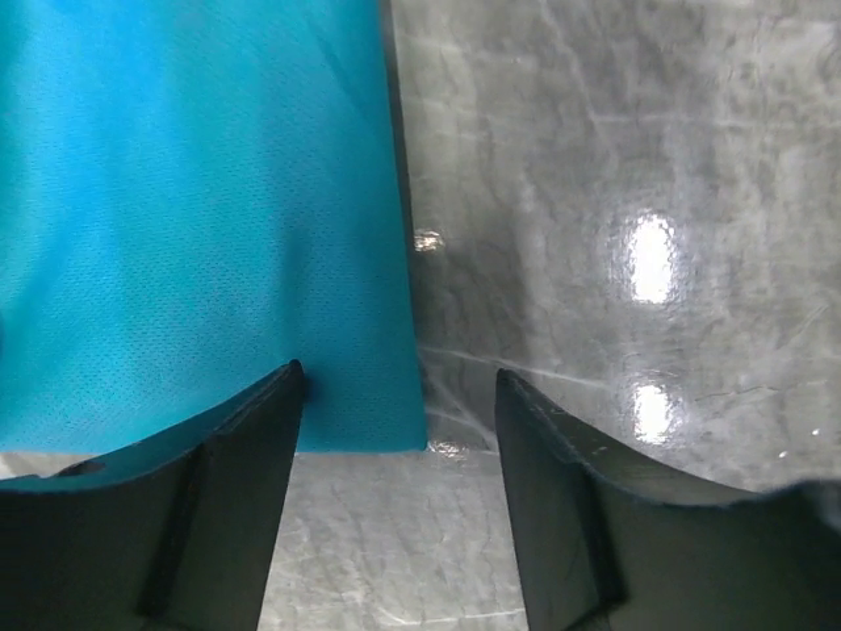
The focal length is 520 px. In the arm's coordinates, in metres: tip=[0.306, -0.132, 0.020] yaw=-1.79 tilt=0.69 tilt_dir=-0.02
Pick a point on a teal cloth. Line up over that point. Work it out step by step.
Teal cloth: at (203, 220)
Spot straight below the gripper: (399, 377)
Gap right in the image: about -0.056 m
Gap up in the image: about 0.046 m
Image right, in the arm's axes = (cos(yaw), sin(yaw)) = (cos(-1.79), sin(-1.79)) = (-0.217, -0.976)
Image up, in the arm's axes = (-sin(yaw), cos(yaw)) = (0.976, -0.217)
Move = gap right * image right + gap up * image up = -0.056 * (-0.217, -0.976) + 0.046 * (0.976, -0.217) = (0.057, 0.045) m
Goal = tip + move = (0.306, -0.132) + (0.057, 0.045) = (0.363, -0.087) m
Length of the move = sqrt(0.057^2 + 0.045^2) = 0.073 m
Lined up already (within 0.02 m)? 0.073 >= 0.02, so no
